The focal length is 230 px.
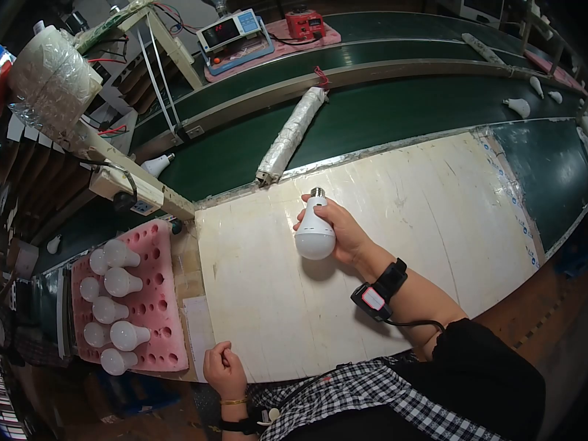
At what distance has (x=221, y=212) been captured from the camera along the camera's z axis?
48.2 centimetres

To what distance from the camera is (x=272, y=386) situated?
370 mm

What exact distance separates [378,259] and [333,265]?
9.3cm

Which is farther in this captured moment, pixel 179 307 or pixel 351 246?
pixel 179 307

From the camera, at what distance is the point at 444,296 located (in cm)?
29.0

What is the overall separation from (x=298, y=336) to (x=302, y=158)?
37.1 cm

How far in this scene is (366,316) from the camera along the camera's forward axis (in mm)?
363

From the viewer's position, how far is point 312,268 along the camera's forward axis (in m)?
0.406

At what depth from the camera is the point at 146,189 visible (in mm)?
307

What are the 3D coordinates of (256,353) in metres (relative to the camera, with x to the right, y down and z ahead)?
(-0.068, 0.254, 0.372)

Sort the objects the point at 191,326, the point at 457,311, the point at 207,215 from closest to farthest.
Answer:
1. the point at 457,311
2. the point at 191,326
3. the point at 207,215

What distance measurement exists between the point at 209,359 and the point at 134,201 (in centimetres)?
30.2

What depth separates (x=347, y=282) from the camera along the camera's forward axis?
391mm

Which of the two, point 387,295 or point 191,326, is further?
point 191,326

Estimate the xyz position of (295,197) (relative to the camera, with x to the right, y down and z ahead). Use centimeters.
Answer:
(0.4, -4.7, 46.4)

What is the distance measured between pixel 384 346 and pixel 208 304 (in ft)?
1.160

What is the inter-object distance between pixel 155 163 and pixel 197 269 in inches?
13.62

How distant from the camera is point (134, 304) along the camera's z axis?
414 mm

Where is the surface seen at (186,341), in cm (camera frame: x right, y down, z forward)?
(-22.9, 26.4, 39.9)

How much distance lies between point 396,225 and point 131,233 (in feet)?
2.063

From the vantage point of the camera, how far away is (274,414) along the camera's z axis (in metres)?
0.241

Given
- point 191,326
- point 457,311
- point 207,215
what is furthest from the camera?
point 207,215

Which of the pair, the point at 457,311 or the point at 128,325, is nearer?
the point at 457,311
